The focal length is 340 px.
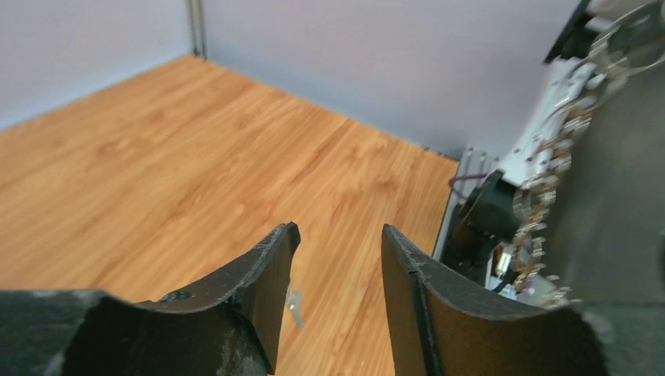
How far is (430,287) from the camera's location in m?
0.08

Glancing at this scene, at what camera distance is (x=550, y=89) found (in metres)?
0.45

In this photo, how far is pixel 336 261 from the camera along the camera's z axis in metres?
0.48

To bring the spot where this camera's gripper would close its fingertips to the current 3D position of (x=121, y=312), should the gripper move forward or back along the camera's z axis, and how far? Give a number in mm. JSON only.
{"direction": "back", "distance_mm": 111}

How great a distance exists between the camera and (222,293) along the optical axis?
7.6 cm

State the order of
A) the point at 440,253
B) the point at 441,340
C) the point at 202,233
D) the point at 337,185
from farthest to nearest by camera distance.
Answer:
the point at 337,185 → the point at 440,253 → the point at 202,233 → the point at 441,340

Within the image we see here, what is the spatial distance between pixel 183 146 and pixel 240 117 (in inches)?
5.38

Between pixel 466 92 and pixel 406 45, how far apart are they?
0.513ft

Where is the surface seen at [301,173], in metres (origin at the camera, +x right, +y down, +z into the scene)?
(-0.066, -0.031, 0.603)

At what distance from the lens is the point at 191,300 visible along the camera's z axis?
0.226 feet

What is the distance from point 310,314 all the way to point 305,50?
602mm

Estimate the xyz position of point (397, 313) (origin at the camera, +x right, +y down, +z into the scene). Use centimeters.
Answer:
(1.9, 4.0, 10.9)

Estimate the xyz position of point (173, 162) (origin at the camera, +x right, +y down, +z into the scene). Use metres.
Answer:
(-0.276, -0.048, 0.566)

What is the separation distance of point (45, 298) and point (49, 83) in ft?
2.54

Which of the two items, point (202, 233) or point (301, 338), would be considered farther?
point (202, 233)

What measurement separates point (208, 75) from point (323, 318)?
63.3cm

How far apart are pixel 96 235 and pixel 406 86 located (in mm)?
621

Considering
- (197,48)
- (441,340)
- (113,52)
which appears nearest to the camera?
(441,340)

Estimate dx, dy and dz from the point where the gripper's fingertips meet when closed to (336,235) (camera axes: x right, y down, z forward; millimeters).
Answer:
(-3, 50, 367)

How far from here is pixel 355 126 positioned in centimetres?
74.1

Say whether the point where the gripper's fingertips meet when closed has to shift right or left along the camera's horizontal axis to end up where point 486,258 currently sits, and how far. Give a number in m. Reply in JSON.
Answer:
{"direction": "right", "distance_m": 0.220}

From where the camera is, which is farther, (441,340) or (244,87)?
(244,87)

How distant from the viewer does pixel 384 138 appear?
2.399ft

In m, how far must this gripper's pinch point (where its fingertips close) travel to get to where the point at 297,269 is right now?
0.33

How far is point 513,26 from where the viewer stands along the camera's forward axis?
23.36 inches

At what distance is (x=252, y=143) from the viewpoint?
2.089 feet

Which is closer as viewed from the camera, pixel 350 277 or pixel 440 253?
pixel 350 277
